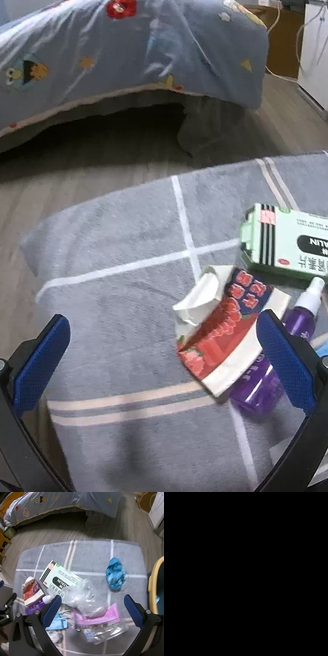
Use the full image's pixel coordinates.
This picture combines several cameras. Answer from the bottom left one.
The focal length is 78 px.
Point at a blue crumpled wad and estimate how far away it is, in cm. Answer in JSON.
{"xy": [115, 572], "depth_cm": 17.9}
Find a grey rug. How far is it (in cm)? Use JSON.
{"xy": [91, 552], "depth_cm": 22.3}
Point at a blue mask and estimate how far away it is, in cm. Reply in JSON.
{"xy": [57, 621], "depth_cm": 15.7}
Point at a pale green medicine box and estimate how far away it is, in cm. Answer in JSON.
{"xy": [60, 575], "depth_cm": 18.9}
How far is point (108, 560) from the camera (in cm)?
21.3
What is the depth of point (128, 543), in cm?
22.6
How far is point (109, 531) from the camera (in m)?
0.544
